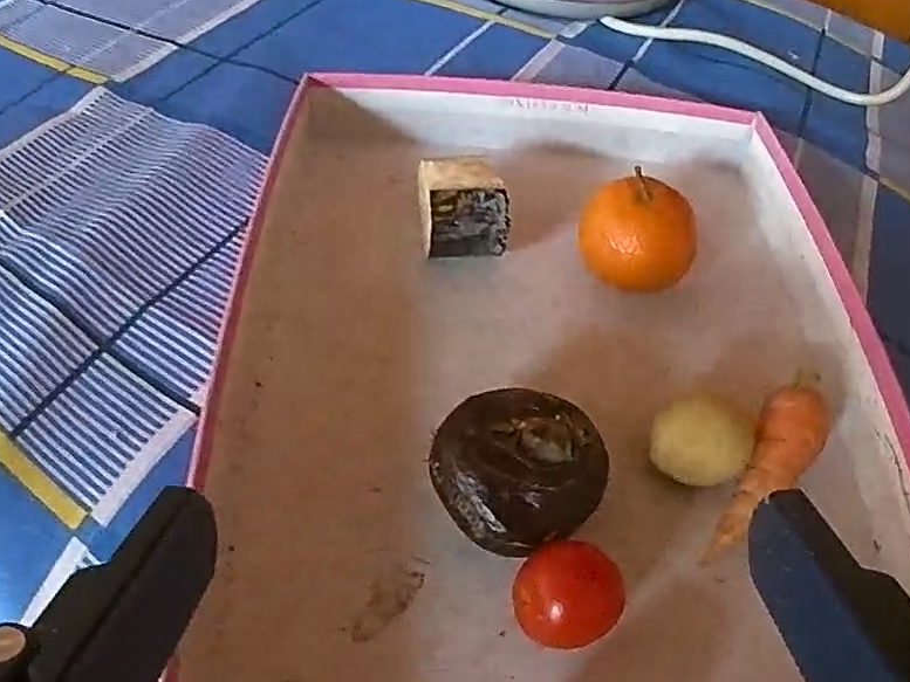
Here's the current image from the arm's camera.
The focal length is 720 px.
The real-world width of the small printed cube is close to 2.7 cm.
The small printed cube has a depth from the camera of 22.0 cm.
